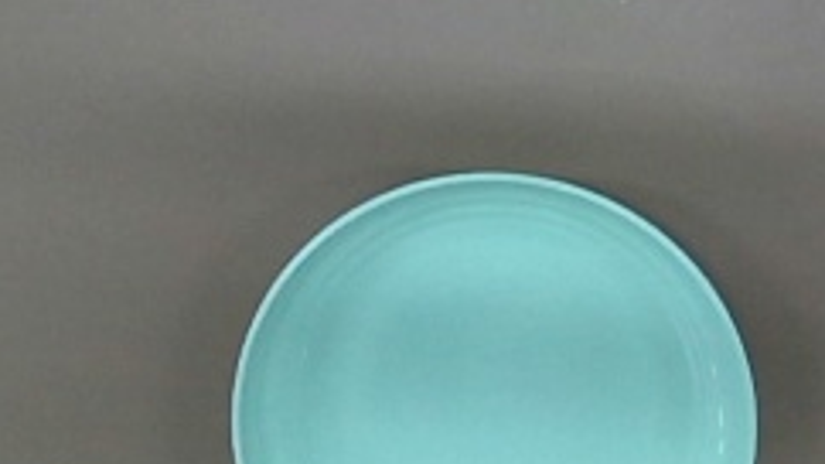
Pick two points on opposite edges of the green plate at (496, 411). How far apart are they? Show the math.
Real size: about 19.7 cm
Opposite edges: (233, 424), (755, 424)
Size in the image = 755 - 233 = 522 px
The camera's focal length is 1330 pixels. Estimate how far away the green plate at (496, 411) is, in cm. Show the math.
Depth = focal length * real size / size in the image = 1330 * 19.7 / 522 = 50.2 cm
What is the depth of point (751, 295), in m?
0.514
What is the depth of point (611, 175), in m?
0.509
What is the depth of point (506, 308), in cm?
51.2
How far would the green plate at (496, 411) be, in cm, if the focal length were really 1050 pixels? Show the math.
Depth = focal length * real size / size in the image = 1050 * 19.7 / 522 = 39.6 cm
